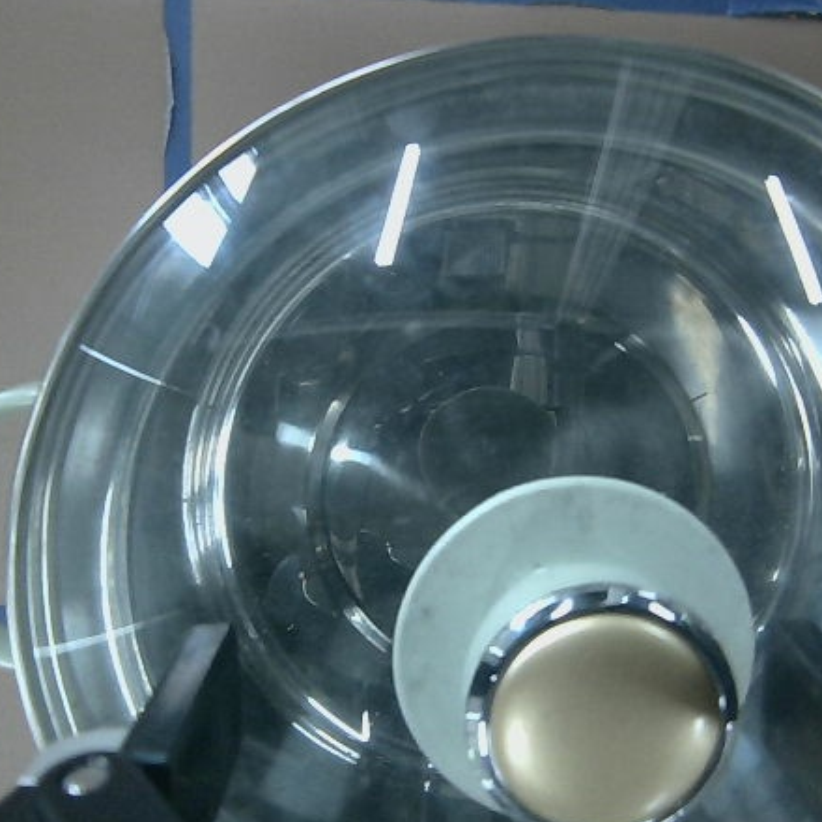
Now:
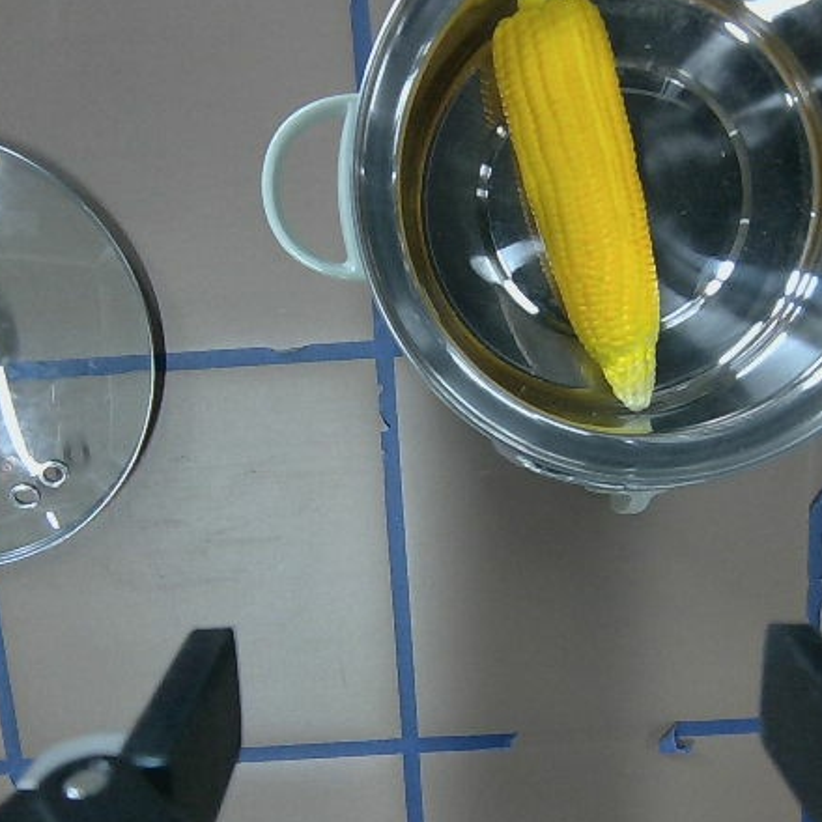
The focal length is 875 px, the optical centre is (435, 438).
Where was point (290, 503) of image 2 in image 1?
hidden
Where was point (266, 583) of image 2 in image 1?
out of view
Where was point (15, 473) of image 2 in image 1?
out of view
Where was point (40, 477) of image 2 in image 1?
out of view
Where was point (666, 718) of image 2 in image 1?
out of view
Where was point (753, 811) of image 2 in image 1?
out of view
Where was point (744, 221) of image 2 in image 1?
hidden
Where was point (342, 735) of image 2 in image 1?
out of view
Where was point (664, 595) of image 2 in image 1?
out of view
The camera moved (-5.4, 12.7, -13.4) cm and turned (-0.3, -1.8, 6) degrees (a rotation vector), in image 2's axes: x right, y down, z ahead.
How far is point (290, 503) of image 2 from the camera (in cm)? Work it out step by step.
Same point in image 1: hidden, so can't triangulate
Estimated depth ≈ 49.2 cm
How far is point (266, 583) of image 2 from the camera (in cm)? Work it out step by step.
Same point in image 1: out of view, so can't triangulate
Estimated depth ≈ 50.0 cm
